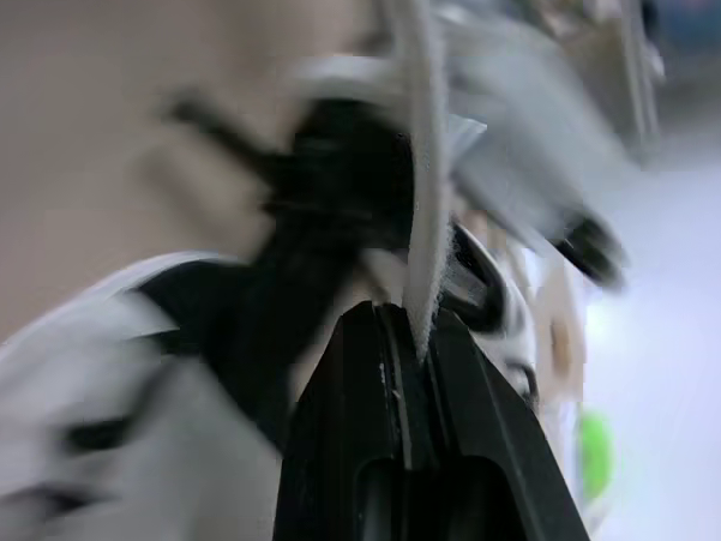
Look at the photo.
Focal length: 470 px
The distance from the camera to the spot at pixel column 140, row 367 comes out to 123 mm.
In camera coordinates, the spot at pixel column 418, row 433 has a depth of 61 mm.
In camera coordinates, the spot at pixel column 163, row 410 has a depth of 129 mm.
